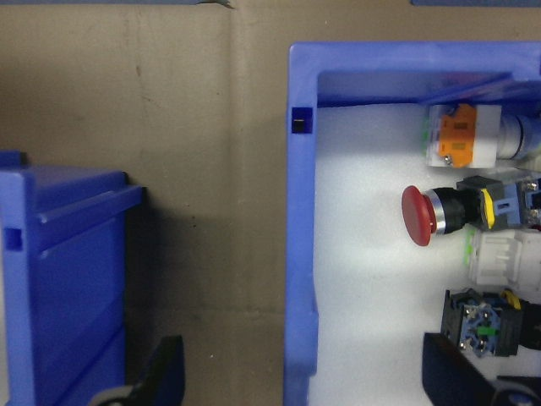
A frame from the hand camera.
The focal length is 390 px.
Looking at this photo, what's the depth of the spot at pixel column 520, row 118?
I'd say 23.7 cm.
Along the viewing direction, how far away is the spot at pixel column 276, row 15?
The camera is 25.9 cm from the spot at pixel column 276, row 15.
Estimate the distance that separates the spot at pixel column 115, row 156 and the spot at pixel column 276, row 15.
They're about 14.9 cm apart.
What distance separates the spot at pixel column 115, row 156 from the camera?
The camera is 28.1 cm from the spot at pixel column 115, row 156.
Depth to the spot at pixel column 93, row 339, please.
24.0 cm, roughly.
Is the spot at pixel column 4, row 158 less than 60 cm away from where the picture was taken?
yes
